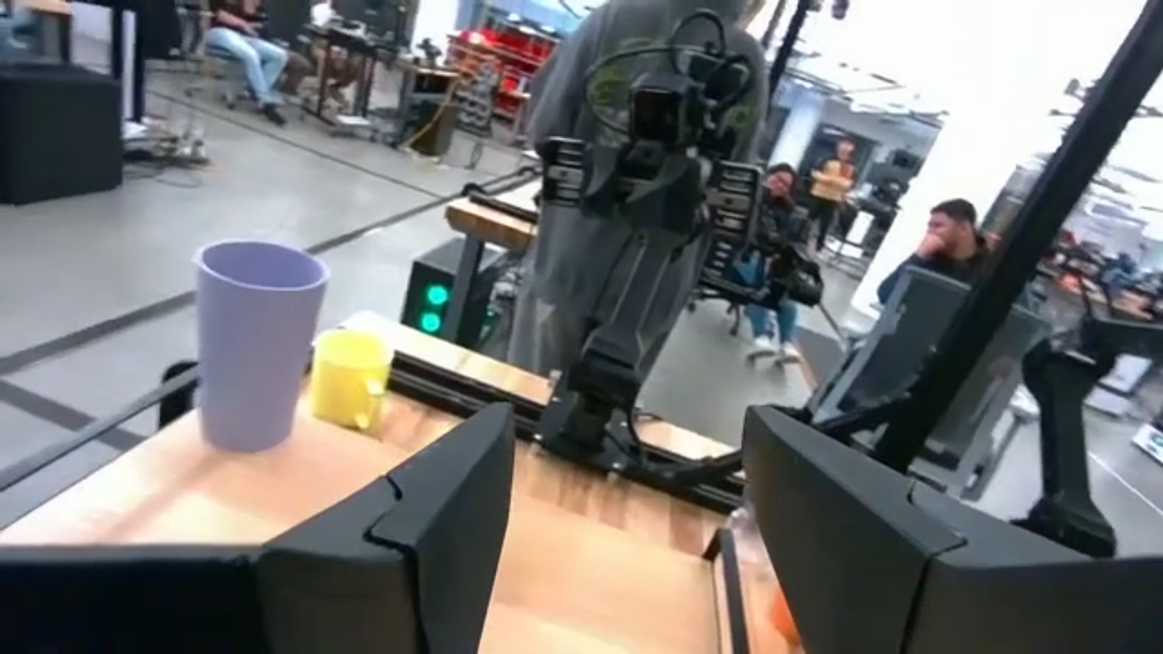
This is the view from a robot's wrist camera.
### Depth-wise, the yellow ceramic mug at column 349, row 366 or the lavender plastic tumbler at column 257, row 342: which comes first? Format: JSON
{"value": "lavender plastic tumbler"}

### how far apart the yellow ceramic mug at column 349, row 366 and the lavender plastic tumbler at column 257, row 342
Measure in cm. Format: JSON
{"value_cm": 27.3}

